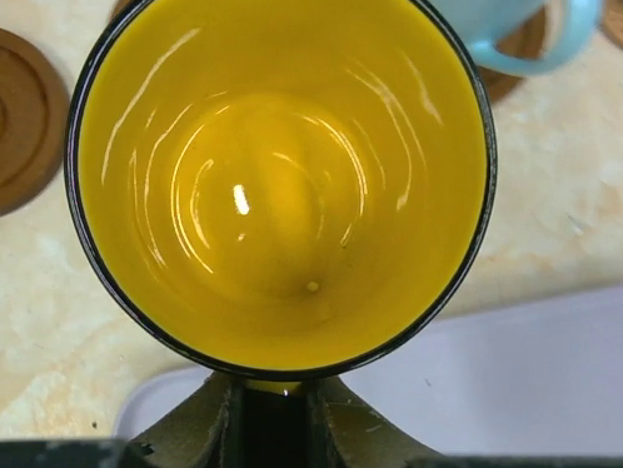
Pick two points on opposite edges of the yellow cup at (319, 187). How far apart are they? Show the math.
Actual size: about 8.6 cm
Opposite edges: (68, 187), (493, 187)
Apparent size = 493 - 68 = 425 px
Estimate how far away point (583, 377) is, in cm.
25.5
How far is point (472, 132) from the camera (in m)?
0.103
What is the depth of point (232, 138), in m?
0.132
